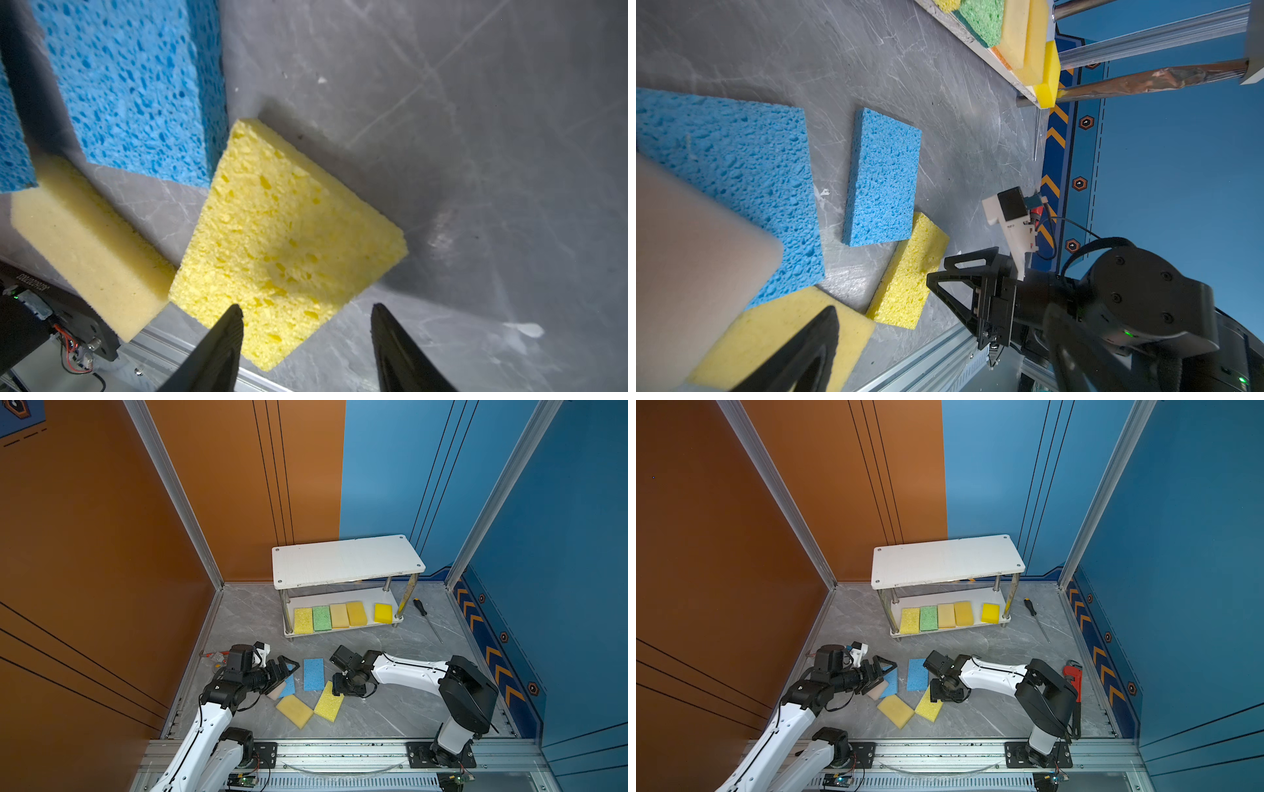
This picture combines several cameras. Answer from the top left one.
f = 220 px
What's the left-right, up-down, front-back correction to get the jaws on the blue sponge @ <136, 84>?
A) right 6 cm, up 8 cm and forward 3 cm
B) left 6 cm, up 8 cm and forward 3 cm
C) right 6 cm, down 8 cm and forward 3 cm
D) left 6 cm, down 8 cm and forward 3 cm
B) left 6 cm, up 8 cm and forward 3 cm
